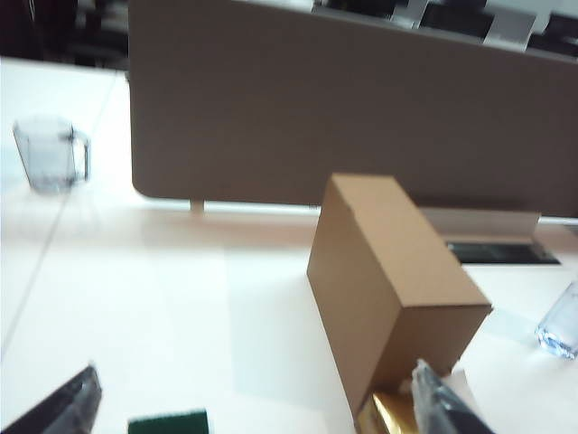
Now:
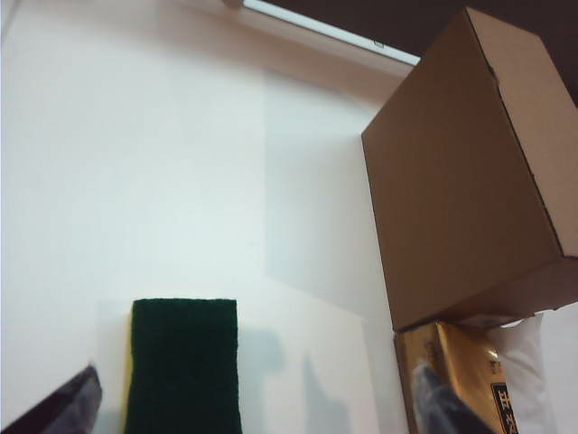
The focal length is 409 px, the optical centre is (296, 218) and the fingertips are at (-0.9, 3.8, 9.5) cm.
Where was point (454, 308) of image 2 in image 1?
[377, 377]
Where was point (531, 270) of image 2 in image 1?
[394, 325]
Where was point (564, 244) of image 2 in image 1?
[403, 300]
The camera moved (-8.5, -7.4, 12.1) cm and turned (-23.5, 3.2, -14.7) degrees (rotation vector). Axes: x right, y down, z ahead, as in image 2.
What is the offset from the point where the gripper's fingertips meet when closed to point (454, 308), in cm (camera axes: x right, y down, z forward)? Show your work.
In image 1: (377, 377)
Lens distortion: small
Without the rotation = (377, 377) rotated by (23.5, -3.2, 14.7) degrees = (329, 214)
Parallax in x = 329 - 454 = -125 px
Pixels from centre = 329 - 296 = 33 px
Depth = (focal length × move right - pixels from centre × move ahead) / parallax = (409 × (-8.5) - 33 × 12.1) / (-125) = (-3476.5 - 399.3) / (-125) = -3875.8 / (-125) = 31.0 cm
Right of the camera = (x - centre x) × depth / focal length = (454 - 296) × 31.0 / 409 = 12.0 cm
Down from the camera = (y - centre y) × depth / focal length = (308 - 218) × 31.0 / 409 = 6.8 cm
From the fingertips = (right, down, depth) - fingertips = (12.0, 6.8, 31.0) - (-0.9, 3.8, 9.5) = (12.9, 3.0, 21.5) cm
Between the fingers? no
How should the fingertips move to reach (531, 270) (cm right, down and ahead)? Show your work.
In image 1: (394, 325)
Lens distortion: small
Without the rotation = (394, 325) rotated by (23.5, -3.2, 14.7) degrees = (360, 174)
Parallax in x = 360 - 531 = -171 px
Pixels from centre = 360 - 296 = 64 px
Depth = (focal length × move right - pixels from centre × move ahead) / parallax = (409 × (-8.5) - 64 × 12.1) / (-171) = (-3476.5 - 774.4) / (-171) = -4250.9 / (-171) = 24.9 cm
Right of the camera = (x - centre x) × depth / focal length = (531 - 296) × 24.9 / 409 = 14.3 cm
Down from the camera = (y - centre y) × depth / focal length = (270 - 218) × 24.9 / 409 = 3.2 cm
From the fingertips = (right, down, depth) - fingertips = (14.3, 3.2, 24.9) - (-0.9, 3.8, 9.5) = (15.2, -0.6, 15.4) cm
Between the fingers? no
